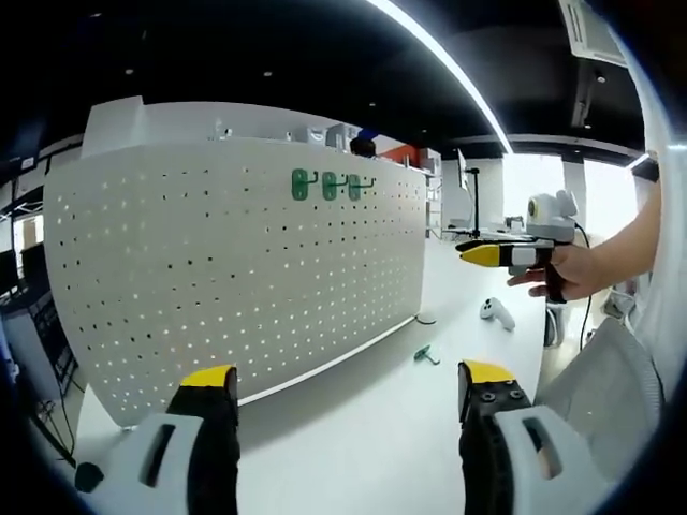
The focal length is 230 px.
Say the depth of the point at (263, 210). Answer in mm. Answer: 269
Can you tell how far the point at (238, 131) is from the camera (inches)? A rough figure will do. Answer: 88
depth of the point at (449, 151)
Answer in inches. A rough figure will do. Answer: 183
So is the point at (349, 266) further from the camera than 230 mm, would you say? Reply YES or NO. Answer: YES
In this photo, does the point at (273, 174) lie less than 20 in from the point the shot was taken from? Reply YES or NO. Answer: YES
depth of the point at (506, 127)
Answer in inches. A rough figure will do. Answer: 124
